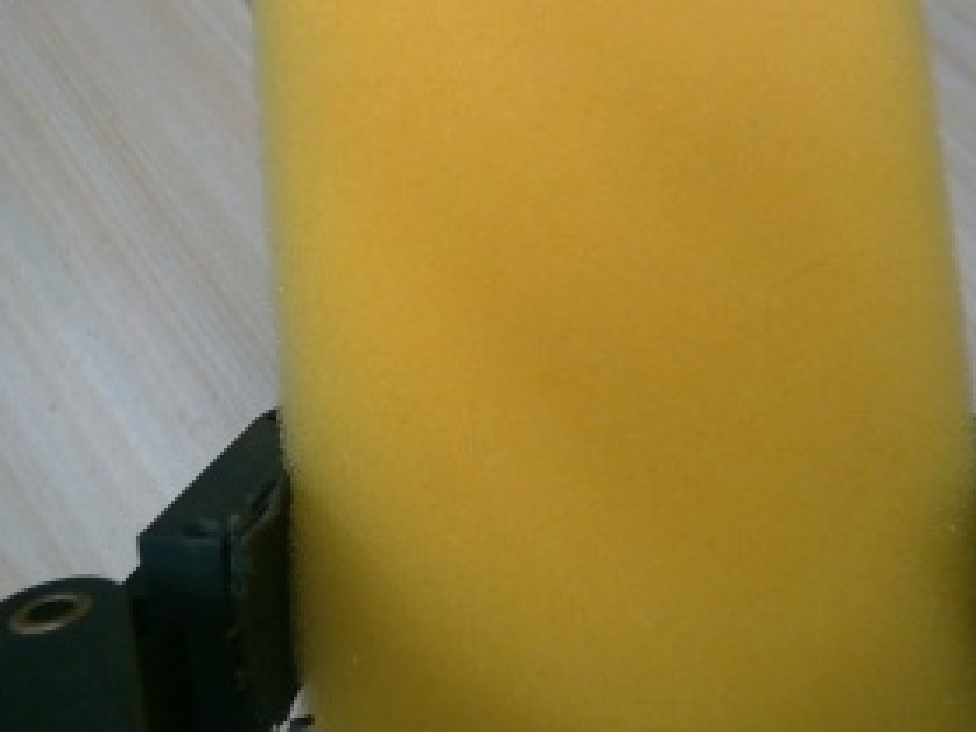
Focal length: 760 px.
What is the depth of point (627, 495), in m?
0.073
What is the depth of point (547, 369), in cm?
7.4
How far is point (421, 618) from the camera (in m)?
0.073
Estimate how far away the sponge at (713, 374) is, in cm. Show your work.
Actual span ≈ 6.9 cm
Edge pixels: (285, 402), (962, 358)
Span in the image = √((962 - 285)² + (402 - 358)²) = 678 px
Distance from the camera = focal length × actual span / span in the image = 760 × 6.9 / 678 = 7.7 cm
